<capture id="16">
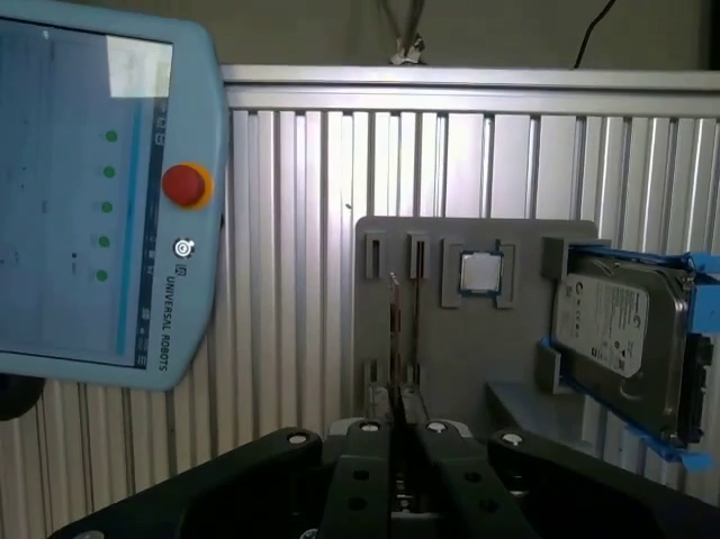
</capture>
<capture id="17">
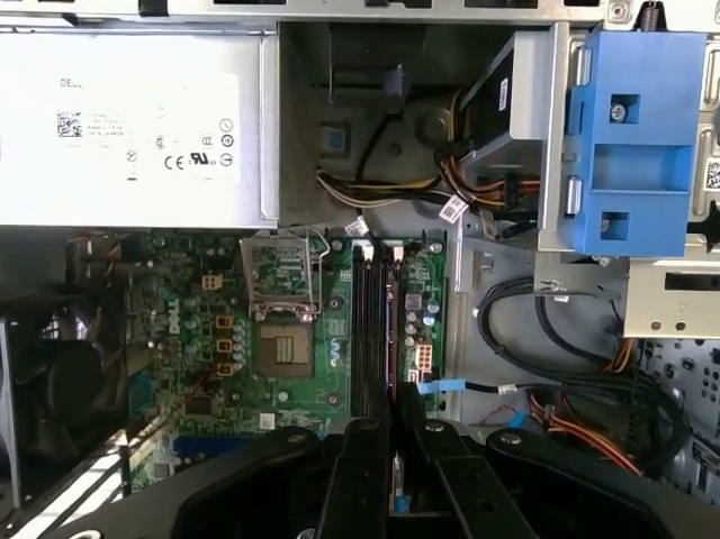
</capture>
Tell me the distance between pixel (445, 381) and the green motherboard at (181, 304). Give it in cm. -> 20.3
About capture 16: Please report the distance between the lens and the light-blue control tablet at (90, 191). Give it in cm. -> 35.0
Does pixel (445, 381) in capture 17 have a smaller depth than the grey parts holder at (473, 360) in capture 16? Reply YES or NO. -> YES
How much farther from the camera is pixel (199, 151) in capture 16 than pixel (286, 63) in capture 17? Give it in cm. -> 15.9
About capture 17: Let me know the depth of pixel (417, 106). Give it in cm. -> 31.8
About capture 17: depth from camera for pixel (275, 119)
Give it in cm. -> 17.6
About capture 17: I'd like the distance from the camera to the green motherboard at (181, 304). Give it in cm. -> 33.1
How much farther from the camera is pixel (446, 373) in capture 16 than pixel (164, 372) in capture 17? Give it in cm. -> 5.2
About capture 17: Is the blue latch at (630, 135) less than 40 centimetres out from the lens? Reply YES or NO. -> YES
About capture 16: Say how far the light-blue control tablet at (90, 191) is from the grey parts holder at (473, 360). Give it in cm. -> 34.6
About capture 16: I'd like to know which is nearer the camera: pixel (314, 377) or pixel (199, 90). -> pixel (199, 90)
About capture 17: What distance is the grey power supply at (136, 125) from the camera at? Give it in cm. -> 17.7
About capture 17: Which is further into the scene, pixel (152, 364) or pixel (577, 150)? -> pixel (152, 364)
